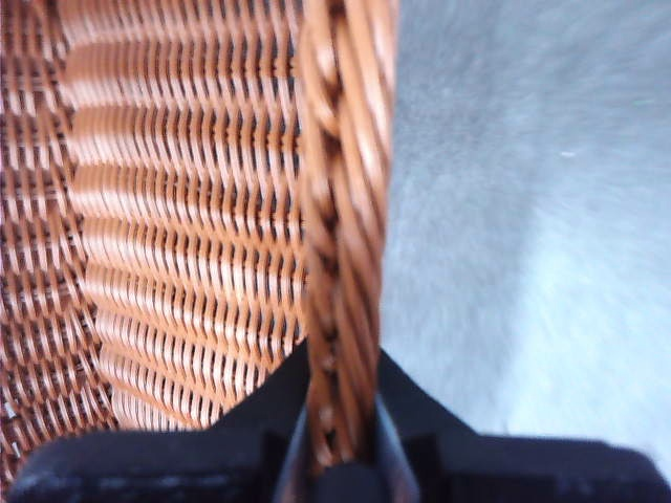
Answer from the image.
Q: how far is it pixel (611, 172) to pixel (636, 333)
Use centimetres. Digits only.
A: 6.0
Q: Find the distance between pixel (636, 333) and the camera. Use centimetres. Digits only.
A: 17.2
Q: In this image, which is closer: pixel (566, 72) or pixel (629, 375)?
A: pixel (566, 72)
Q: In this picture, how far from the camera is pixel (133, 35) (centimetres)? Digits only.
A: 18.1
Q: the depth at pixel (646, 182) (centimetres)? Digits only.
A: 15.7
Q: I'd like the distance from the camera to pixel (611, 172). Use centimetres. Digits only.
A: 15.9
